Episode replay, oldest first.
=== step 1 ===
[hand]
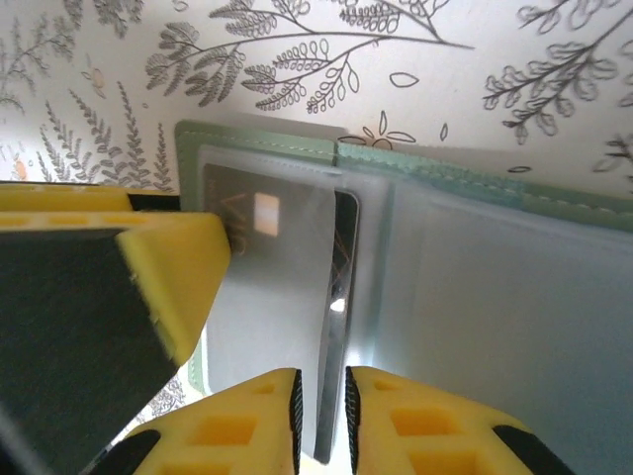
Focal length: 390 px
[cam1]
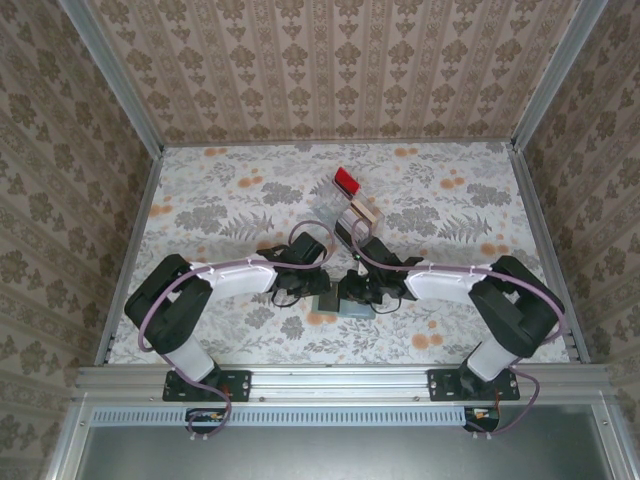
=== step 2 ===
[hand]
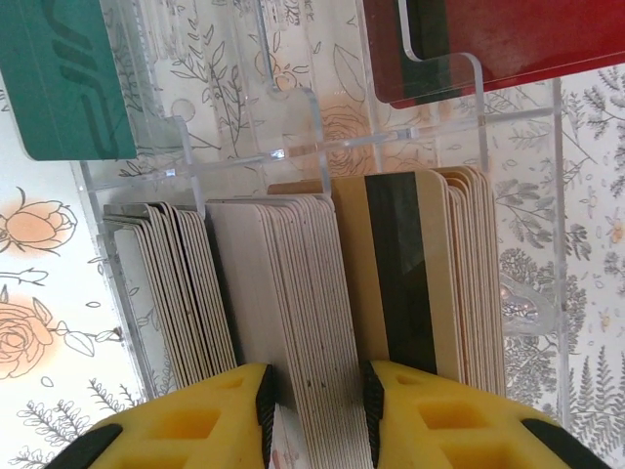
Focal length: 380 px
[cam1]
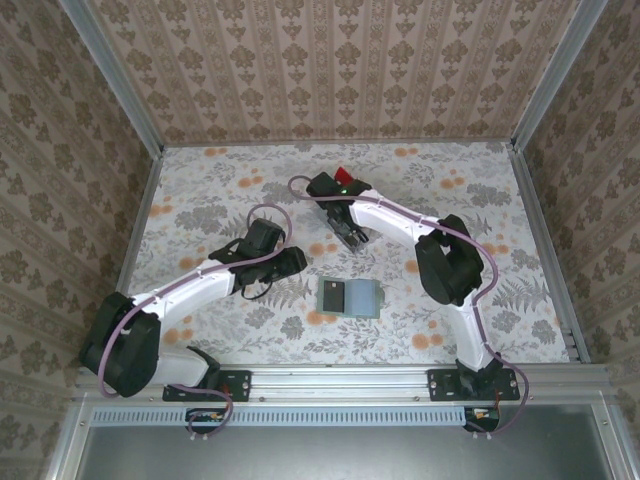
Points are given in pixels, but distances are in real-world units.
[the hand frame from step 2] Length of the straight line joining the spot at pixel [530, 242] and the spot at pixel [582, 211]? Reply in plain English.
Taking depth into account, the spot at pixel [530, 242] and the spot at pixel [582, 211] are 5.4 centimeters apart.
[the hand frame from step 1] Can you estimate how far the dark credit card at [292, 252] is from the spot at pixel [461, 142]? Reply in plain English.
Straight-line distance, the spot at pixel [461, 142] to the dark credit card at [292, 252]: 5.3 centimeters.
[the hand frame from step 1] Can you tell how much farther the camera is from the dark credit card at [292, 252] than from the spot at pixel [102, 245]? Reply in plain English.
How much farther the dark credit card at [292, 252] is than the spot at pixel [102, 245] from the camera: 3.5 centimeters.
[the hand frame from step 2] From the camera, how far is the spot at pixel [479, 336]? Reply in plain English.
The camera is separated from the spot at pixel [479, 336] by 8.7 centimeters.
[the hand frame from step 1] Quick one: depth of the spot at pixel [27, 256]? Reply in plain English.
The picture puts the spot at pixel [27, 256] at a depth of 6.8 centimeters.
